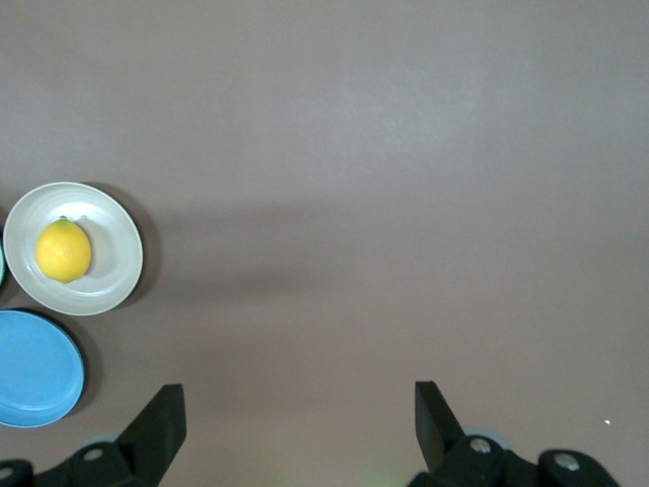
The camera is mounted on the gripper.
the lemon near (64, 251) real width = 7.6 centimeters
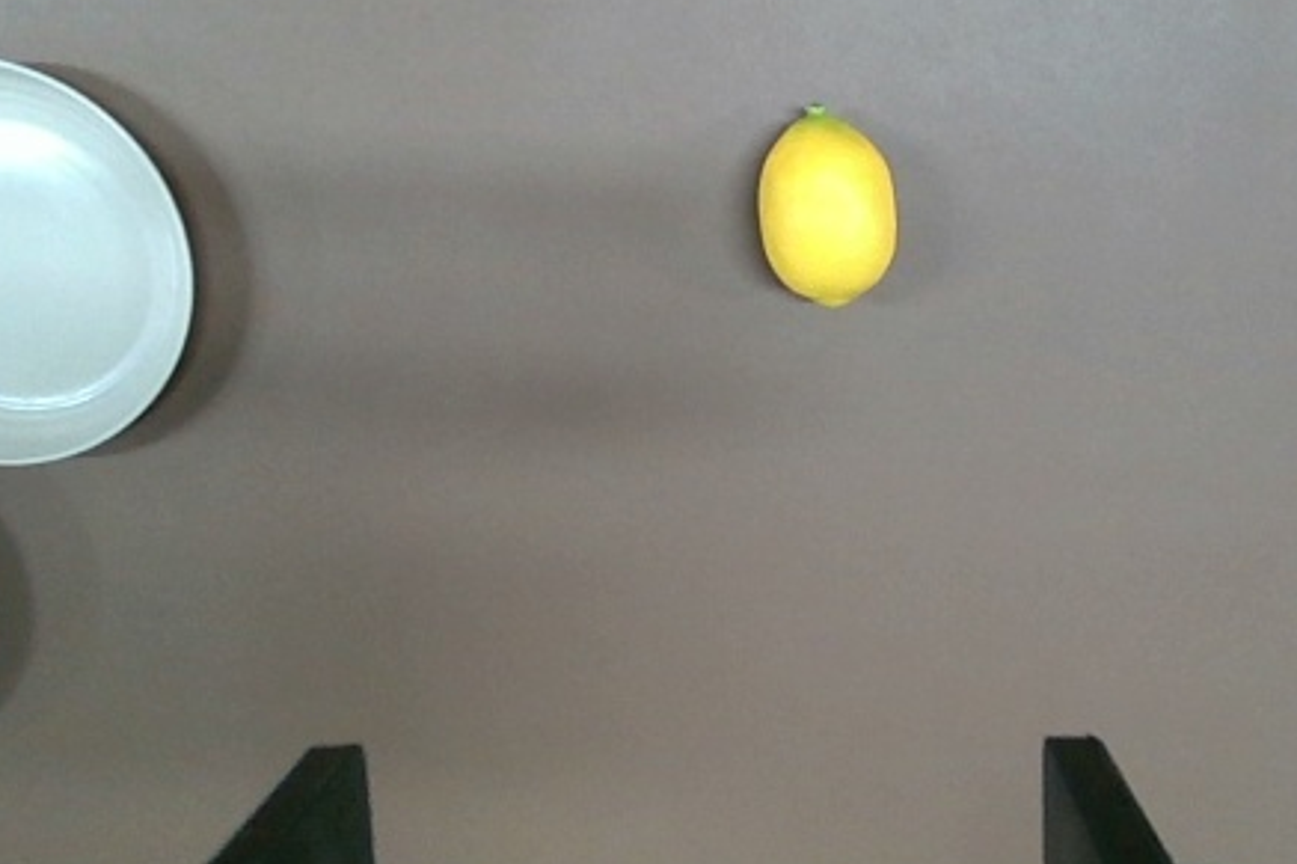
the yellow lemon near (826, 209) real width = 6.5 centimeters
